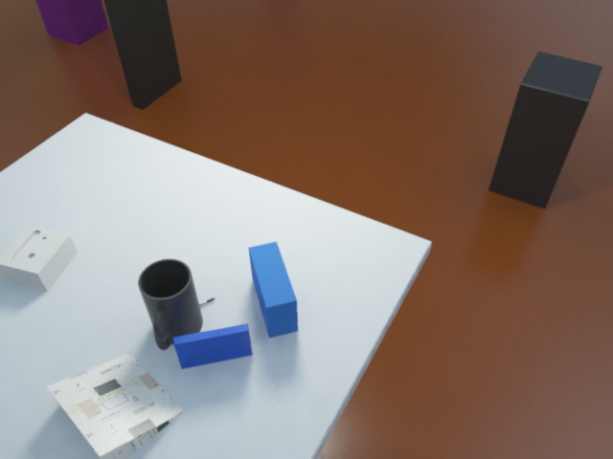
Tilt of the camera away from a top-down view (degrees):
44
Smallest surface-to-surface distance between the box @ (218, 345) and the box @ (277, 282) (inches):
1
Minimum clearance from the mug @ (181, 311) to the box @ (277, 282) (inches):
3
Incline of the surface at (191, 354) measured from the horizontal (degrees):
90
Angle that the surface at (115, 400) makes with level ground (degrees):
24
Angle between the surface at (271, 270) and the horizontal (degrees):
0
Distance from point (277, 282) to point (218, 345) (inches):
5
